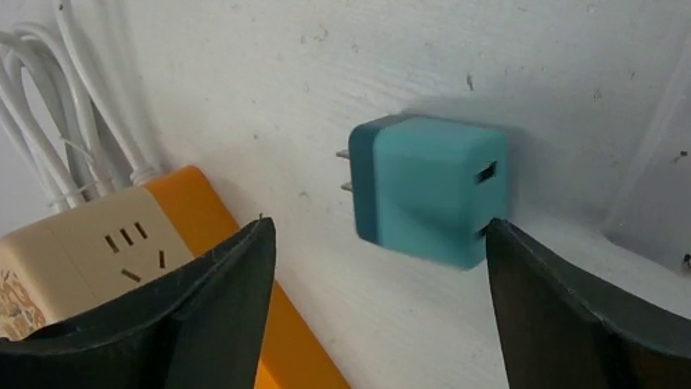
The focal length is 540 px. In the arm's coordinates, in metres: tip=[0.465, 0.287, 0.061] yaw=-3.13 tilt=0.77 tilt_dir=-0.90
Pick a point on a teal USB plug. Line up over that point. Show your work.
Teal USB plug: at (430, 176)
Where the gripper would land: (407, 211)
Gap right in the image: about 0.007 m
Gap up in the image: about 0.013 m
Image right, in the arm's axes = (cos(yaw), sin(yaw)) = (cos(-3.13), sin(-3.13)) = (-1.000, -0.012)
Image up, in the arm's axes = (-sin(yaw), cos(yaw)) = (0.012, -1.000)
Move = gap right * image right + gap up * image up = 0.007 * (-1.000, -0.012) + 0.013 * (0.012, -1.000) = (-0.007, -0.013) m
Target = tip + move = (0.465, 0.287) + (-0.007, -0.013) = (0.458, 0.274) m
Distance to move = sqrt((-0.007)^2 + (-0.013)^2) = 0.015 m
Lined up to begin with (within 0.02 m)? 0.015 < 0.02, so yes
